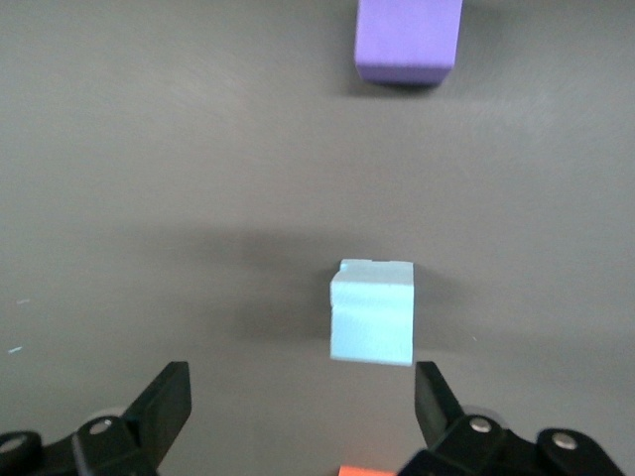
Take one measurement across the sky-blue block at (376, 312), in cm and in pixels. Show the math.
Physical size ≈ 5.3 cm
Opposite edges: (332, 312), (413, 312)
Apparent size = 413 - 332 = 81 px
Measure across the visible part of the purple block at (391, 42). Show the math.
Physical size ≈ 6.3 cm
Opposite edges: (356, 42), (456, 42)
Apparent size = 456 - 356 = 100 px
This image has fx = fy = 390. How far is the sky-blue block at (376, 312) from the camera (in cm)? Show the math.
Depth = focal length * physical size / apparent size = 390 * 5.3 / 81 = 25.5 cm
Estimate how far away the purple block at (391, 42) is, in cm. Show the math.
Depth = focal length * physical size / apparent size = 390 * 6.3 / 100 = 24.6 cm
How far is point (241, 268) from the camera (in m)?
0.35
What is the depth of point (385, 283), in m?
0.26
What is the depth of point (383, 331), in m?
0.26
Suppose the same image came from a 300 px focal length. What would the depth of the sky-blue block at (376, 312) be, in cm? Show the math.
Depth = focal length * physical size / apparent size = 300 * 5.3 / 81 = 19.6 cm
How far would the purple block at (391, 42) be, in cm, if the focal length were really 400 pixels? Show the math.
Depth = focal length * physical size / apparent size = 400 * 6.3 / 100 = 25.2 cm
